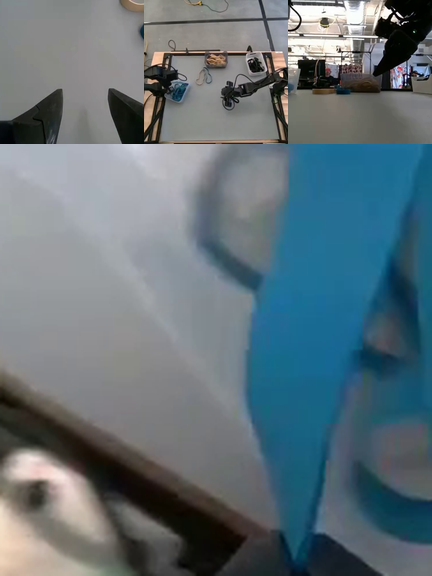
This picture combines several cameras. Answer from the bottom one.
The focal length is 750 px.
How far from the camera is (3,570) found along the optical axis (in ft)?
0.679

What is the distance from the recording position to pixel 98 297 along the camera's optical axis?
0.680ft

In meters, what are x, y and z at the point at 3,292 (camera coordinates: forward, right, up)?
(0.210, -0.059, 0.018)

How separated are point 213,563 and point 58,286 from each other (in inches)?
3.44

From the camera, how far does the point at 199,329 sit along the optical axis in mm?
208

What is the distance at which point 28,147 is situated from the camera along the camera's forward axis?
0.200m

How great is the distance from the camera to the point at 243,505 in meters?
0.220

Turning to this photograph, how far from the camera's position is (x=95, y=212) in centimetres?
20.1

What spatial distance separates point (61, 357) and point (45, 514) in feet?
0.145

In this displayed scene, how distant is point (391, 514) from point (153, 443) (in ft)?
0.232

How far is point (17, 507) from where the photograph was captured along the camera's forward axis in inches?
7.99

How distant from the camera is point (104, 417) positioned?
21.6 centimetres

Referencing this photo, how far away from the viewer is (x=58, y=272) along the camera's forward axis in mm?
207

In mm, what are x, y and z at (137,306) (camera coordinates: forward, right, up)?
(207, -21, 14)

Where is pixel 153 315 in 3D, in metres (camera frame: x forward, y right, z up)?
(0.207, -0.017, 0.012)
